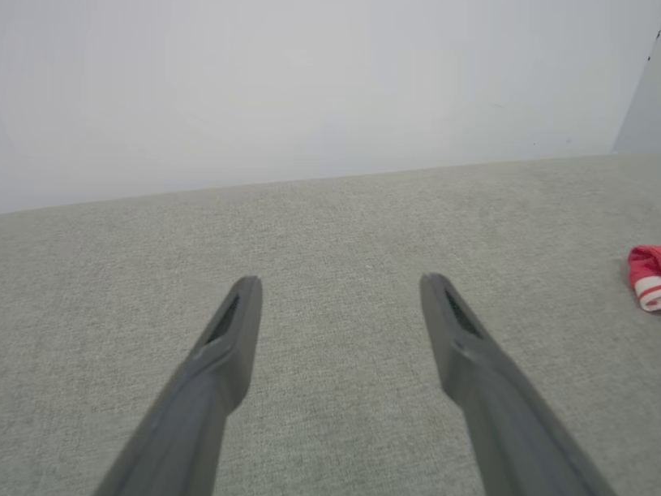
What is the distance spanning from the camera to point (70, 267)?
0.300 metres

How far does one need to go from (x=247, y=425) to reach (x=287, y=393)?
0.077 ft

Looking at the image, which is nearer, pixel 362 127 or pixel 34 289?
pixel 34 289

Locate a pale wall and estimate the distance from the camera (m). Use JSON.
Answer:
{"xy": [231, 67], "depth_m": 0.483}

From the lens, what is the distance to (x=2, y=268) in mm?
305

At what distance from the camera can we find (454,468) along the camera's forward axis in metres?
0.177

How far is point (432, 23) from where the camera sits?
50.5 centimetres

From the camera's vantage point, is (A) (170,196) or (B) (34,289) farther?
(A) (170,196)

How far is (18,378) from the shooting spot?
0.725 feet

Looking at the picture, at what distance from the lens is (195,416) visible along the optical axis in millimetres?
69

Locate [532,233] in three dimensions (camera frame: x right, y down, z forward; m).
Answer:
(0.158, -0.012, 0.308)

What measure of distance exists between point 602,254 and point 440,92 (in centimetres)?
36.6

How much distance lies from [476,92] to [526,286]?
0.420m

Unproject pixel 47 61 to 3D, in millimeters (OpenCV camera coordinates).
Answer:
(-315, -208, 435)

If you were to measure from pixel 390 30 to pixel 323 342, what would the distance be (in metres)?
0.436

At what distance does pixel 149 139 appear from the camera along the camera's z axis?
509 millimetres

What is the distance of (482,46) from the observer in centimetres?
54.0

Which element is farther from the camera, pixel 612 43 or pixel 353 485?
pixel 612 43
